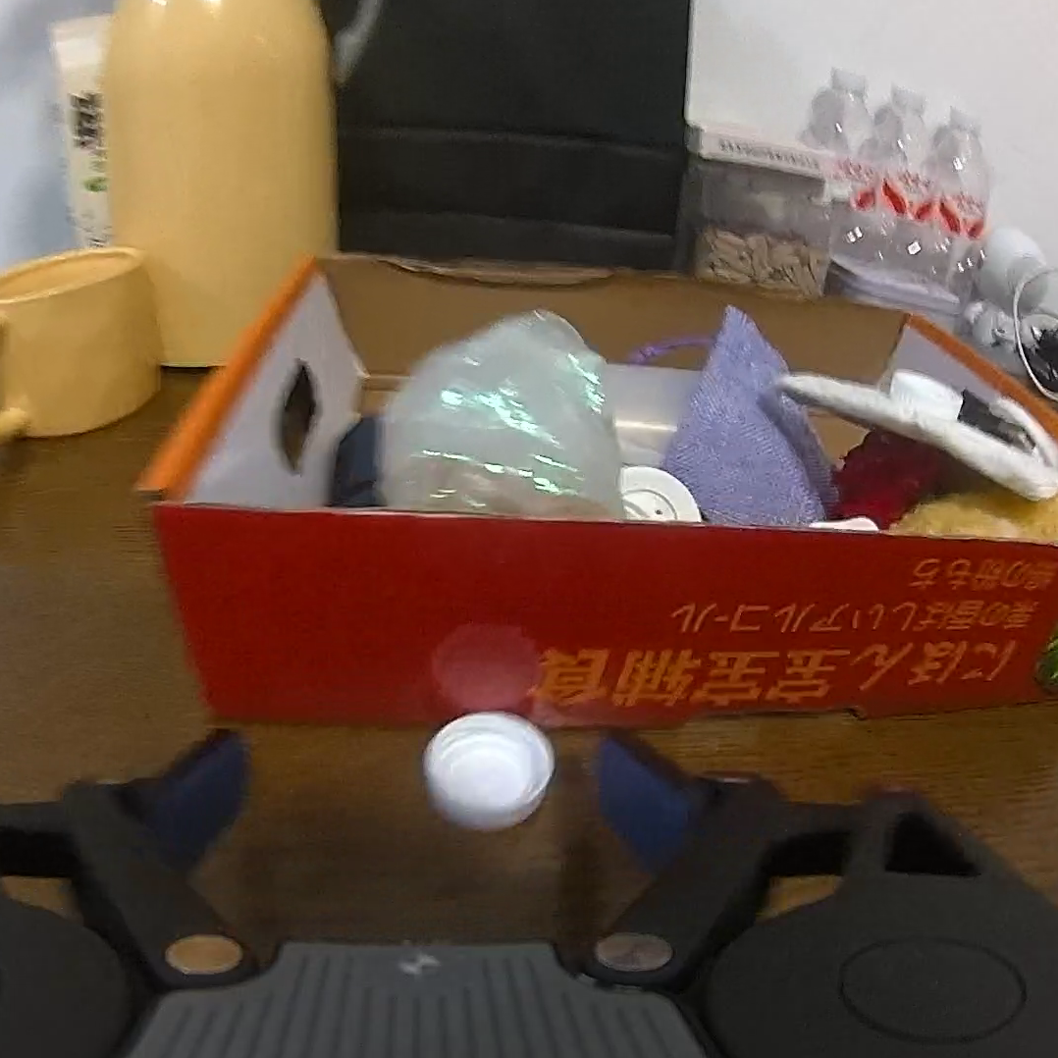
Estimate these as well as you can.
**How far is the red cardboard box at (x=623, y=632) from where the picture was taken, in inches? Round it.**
Around 6 inches.

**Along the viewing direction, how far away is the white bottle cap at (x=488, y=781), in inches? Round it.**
Around 7 inches.

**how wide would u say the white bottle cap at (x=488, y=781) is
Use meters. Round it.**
Around 0.03 meters.

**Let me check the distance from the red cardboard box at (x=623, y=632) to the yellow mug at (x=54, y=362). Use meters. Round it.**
Around 0.29 meters.

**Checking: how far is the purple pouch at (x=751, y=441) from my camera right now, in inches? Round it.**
Around 10 inches.

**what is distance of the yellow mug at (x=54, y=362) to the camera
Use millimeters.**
Around 313 millimeters.

